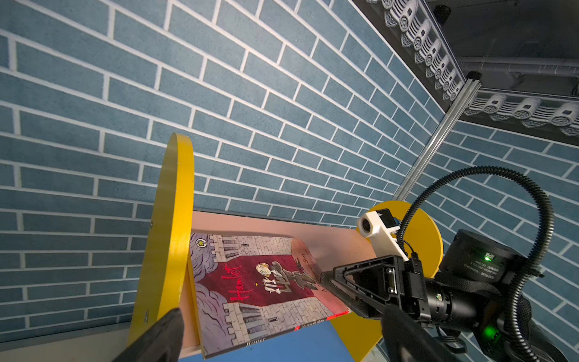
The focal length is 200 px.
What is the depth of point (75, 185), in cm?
34.5
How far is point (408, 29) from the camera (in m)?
0.49
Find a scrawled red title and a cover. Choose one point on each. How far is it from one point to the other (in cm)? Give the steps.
Scrawled red title: at (232, 272), depth ≈ 23.6 cm
Cover: at (262, 297), depth ≈ 22.7 cm
Gap in the image plane ≈ 4.3 cm
Depth gap = 23.6 − 22.7 = 0.9 cm
Distance = √(gap in the image plane² + depth gap²) = √(4.3² + 0.9²) = 4.4 cm
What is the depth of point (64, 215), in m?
0.36
